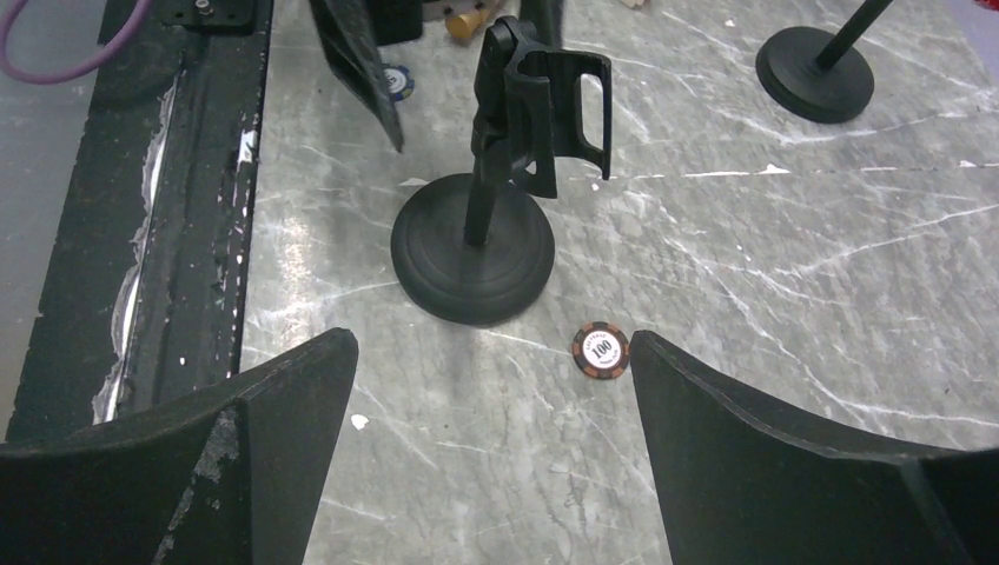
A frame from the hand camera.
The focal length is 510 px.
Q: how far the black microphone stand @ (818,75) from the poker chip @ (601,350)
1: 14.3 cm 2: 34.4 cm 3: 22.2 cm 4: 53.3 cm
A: 2
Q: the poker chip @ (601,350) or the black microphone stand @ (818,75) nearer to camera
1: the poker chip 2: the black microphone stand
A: 1
